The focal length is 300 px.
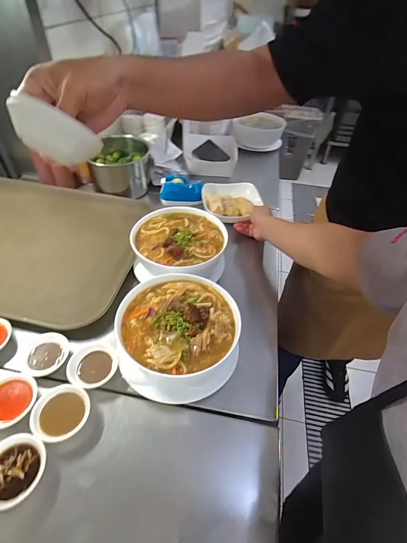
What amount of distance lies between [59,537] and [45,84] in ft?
1.640

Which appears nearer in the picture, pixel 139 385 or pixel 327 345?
pixel 139 385

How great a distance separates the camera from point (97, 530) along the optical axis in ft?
1.126

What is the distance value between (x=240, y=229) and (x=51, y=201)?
50.9cm

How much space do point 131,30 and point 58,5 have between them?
31.7cm

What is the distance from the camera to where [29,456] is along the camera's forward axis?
367 millimetres

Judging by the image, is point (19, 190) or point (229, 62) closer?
point (229, 62)

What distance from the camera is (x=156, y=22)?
118.4 cm

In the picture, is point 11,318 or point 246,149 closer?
point 11,318

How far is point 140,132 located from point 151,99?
0.706 metres

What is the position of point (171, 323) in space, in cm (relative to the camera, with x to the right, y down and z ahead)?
(-4.8, 7.8, 44.2)

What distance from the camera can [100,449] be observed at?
39.5 centimetres

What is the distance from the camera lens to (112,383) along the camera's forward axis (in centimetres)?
44.9

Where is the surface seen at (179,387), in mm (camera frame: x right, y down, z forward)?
(-35, 169, 436)

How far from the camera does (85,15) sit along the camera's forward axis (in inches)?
31.08

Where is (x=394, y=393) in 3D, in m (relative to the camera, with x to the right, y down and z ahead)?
(0.151, 0.096, 0.235)

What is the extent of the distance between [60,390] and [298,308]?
0.613 metres

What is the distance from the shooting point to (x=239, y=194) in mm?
787

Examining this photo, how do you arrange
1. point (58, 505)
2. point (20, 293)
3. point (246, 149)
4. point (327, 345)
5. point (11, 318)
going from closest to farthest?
point (58, 505)
point (11, 318)
point (20, 293)
point (327, 345)
point (246, 149)

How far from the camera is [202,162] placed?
0.871m

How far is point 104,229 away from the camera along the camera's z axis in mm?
729

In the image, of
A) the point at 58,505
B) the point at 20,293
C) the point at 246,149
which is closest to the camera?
the point at 58,505

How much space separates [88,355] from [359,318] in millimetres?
697
